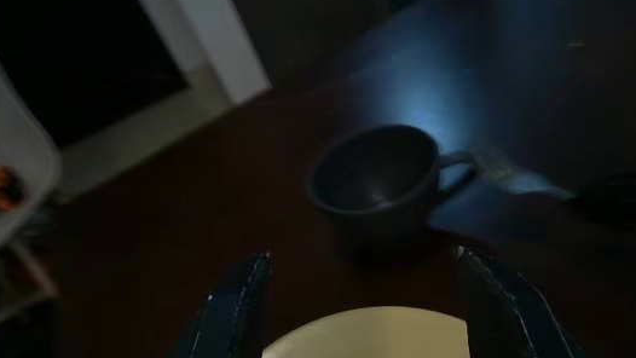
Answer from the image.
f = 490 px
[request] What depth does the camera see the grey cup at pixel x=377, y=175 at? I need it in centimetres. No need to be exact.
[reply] 37 centimetres.
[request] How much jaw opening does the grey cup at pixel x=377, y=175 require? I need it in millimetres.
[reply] 89 millimetres.
